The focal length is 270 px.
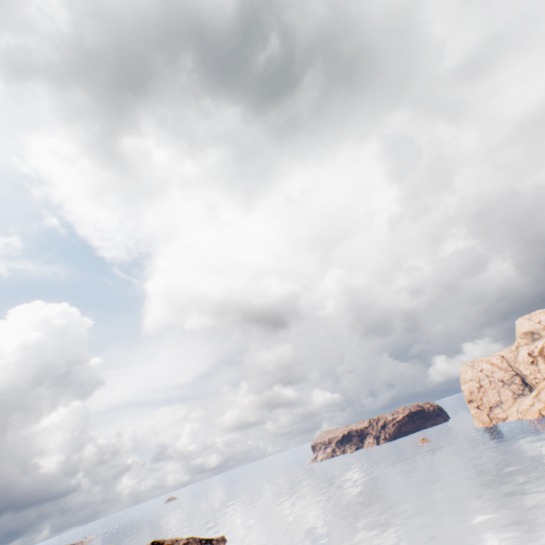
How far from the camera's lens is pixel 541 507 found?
49.4 meters

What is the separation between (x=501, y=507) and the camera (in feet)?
177

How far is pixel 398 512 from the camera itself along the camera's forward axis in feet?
221

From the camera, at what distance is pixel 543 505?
49719 mm

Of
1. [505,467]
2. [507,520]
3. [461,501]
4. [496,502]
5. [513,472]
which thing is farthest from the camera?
[505,467]

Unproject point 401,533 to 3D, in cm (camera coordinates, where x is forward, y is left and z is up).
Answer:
(5688, -2693, -5448)

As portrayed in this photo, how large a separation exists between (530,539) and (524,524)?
500 cm

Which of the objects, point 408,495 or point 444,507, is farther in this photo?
point 408,495

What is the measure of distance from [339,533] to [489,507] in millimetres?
34148

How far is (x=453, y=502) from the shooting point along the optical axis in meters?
62.6

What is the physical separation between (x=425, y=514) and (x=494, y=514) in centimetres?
1479

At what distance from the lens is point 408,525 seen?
59.1 meters

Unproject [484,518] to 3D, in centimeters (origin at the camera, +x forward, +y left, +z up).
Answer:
(5216, -4050, -4702)

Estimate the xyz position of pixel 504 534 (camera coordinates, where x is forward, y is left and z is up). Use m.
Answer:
(45.34, -38.61, -43.57)

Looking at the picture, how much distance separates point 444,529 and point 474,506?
34.7 feet

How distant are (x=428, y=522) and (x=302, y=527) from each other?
38511 mm

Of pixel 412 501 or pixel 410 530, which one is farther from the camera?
pixel 412 501

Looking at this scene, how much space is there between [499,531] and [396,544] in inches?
723

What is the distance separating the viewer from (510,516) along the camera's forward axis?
163 ft

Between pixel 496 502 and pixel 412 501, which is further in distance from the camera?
pixel 412 501

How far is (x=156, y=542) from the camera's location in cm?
7612

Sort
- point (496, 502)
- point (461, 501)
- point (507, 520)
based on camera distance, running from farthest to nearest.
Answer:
point (461, 501)
point (496, 502)
point (507, 520)

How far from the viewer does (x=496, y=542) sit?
145 ft
